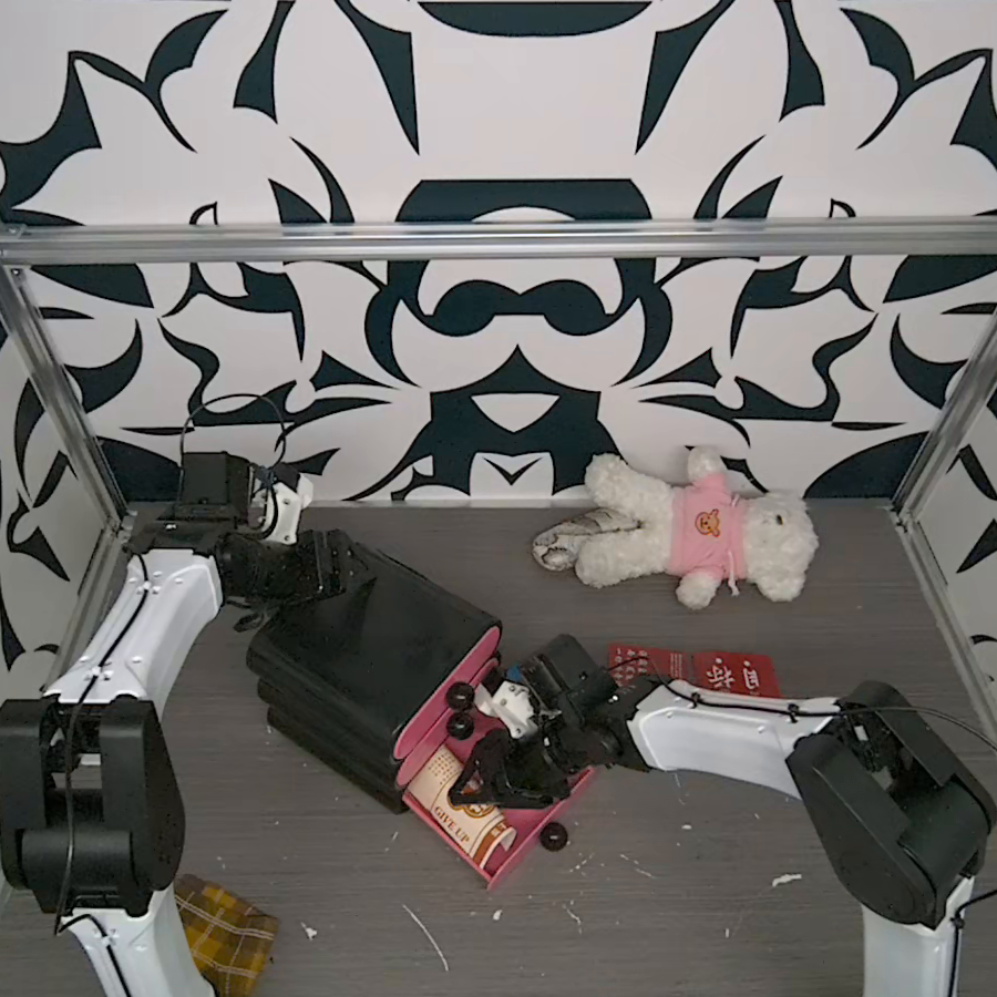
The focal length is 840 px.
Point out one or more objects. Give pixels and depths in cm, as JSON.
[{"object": "white teddy bear pink shirt", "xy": [715, 531], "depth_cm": 109.3}, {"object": "aluminium frame back crossbar", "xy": [183, 237], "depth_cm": 94.7}]
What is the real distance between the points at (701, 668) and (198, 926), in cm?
64.9
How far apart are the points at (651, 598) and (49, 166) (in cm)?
85.7
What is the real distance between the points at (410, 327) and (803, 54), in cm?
50.2
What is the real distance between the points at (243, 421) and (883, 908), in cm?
95.0
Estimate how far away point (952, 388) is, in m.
1.122
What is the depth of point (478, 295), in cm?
101.6
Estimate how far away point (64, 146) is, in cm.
87.5
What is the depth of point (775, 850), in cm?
91.3
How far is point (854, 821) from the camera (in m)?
0.507
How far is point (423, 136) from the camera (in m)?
0.874
